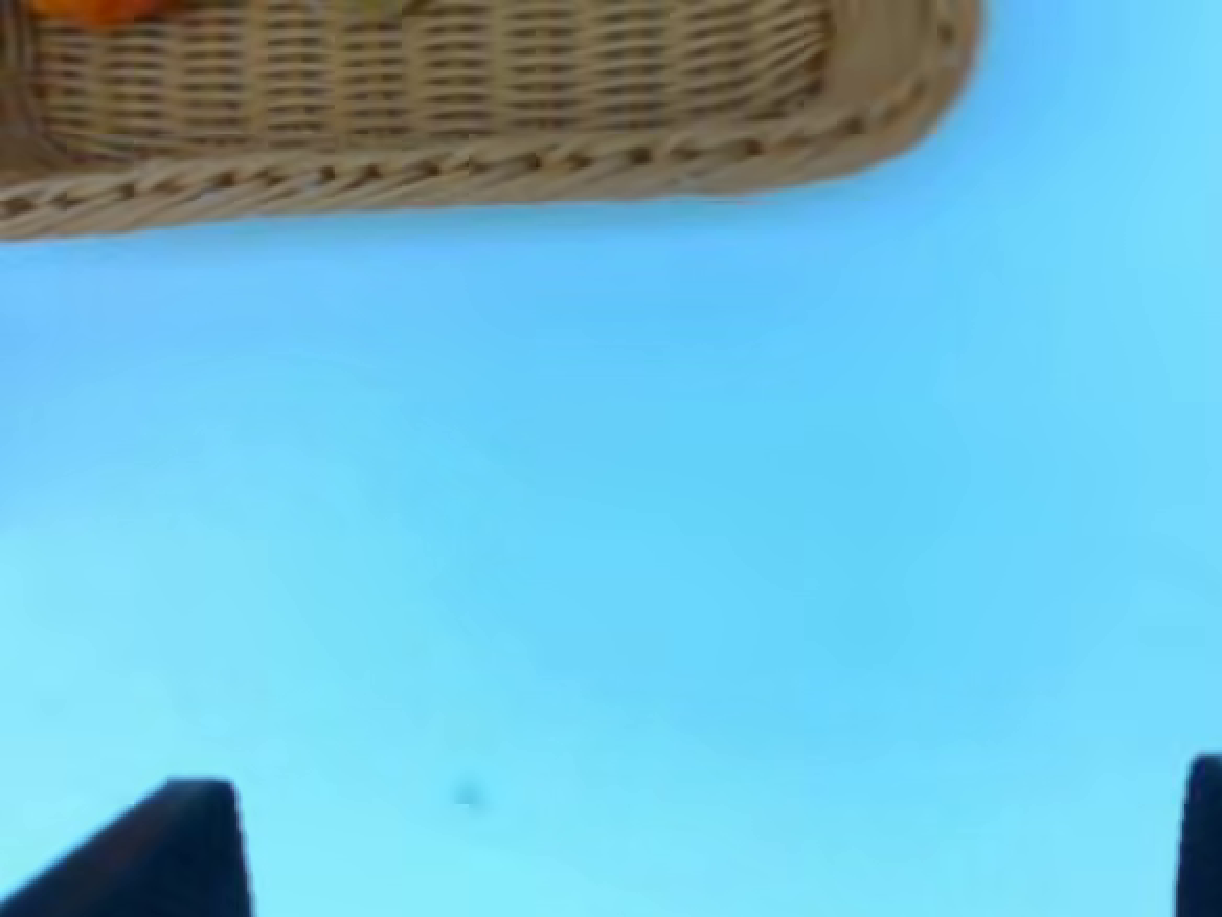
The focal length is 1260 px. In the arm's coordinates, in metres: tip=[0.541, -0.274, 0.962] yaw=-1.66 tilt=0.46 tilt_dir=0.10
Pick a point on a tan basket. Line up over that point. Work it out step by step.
Tan basket: pixel (224, 109)
Going straight down, the gripper lands at: (759, 669)
Gap right in the picture ~ -0.149 m
Gap up in the picture ~ 0.159 m
Picture right, in the arm's axes = (cos(yaw), sin(yaw)) = (cos(-1.66), sin(-1.66)) = (-0.089, -0.996)
Picture up, in the arm's axes = (-sin(yaw), cos(yaw)) = (0.996, -0.089)
Move = gap right * picture right + gap up * picture up = -0.149 * (-0.089, -0.996) + 0.159 * (0.996, -0.089) = (0.172, 0.134) m
Goal = tip + move = (0.541, -0.274) + (0.172, 0.134) = (0.713, -0.140) m
Length of the move = sqrt(0.172**2 + 0.134**2) = 0.218 m
Already lined up (within 0.02 m)? 0.218 >= 0.02, so no
